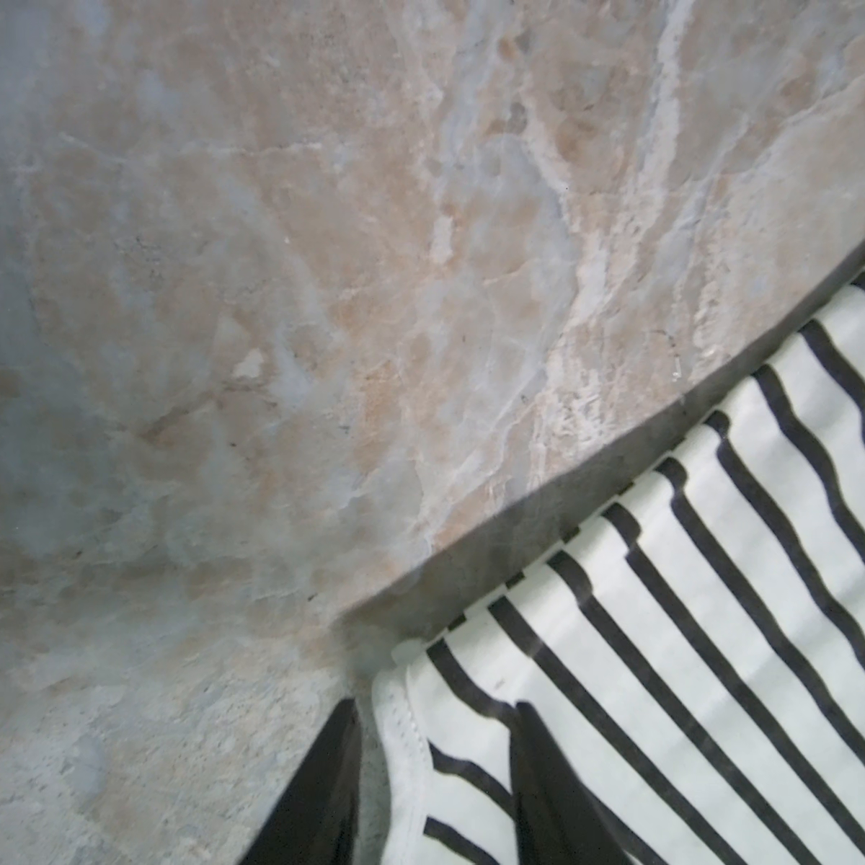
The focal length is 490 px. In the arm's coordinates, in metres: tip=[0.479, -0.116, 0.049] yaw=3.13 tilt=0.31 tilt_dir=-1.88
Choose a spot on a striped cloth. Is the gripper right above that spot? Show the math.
Striped cloth: at (819, 653)
Going straight down, the gripper lands at: (415, 615)
Gap right in the picture ≈ 0.129 m
Gap up in the picture ≈ -0.022 m
Picture right, in the arm's axes = (cos(yaw), sin(yaw)) = (cos(3.13), sin(3.13)) = (-1.000, 0.012)
Picture up, in the arm's axes = (-sin(yaw), cos(yaw)) = (-0.012, -1.000)
Move = gap right × picture right + gap up × picture up = 0.129 × (-1.000, 0.012) + (-0.022) × (-0.012, -1.000) = (-0.129, 0.024) m
New position = tip + move = (0.479, -0.116) + (-0.129, 0.024) = (0.350, -0.092) m
Length of the move = √((-0.129)² + 0.024²) = 0.131 m
Lined up (within 0.02 m)? 0.131 ≥ 0.02, so no
